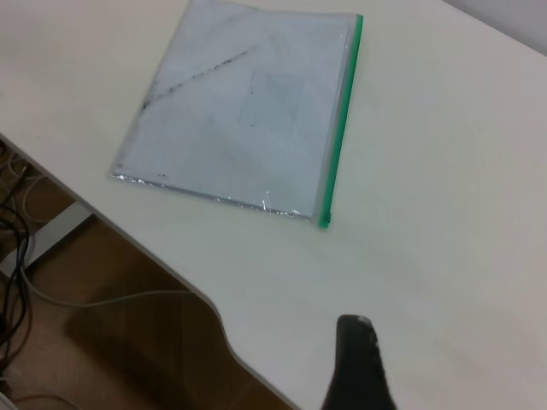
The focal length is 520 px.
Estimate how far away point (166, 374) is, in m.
1.201
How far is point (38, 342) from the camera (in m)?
1.220
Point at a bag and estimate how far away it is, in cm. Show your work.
Location: (239, 102)
Edges: (154, 76), (345, 122)
Size in pixels = √((345 − 154)² + (122 − 76)²) = 196 px
Actual size ≈ 23.5 cm
Depth = focal length × actual size ÷ size in pixels = 520 × 23.5 ÷ 196 = 62.3 cm
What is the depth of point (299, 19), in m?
0.705
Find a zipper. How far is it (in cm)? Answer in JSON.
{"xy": [325, 221], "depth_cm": 54.3}
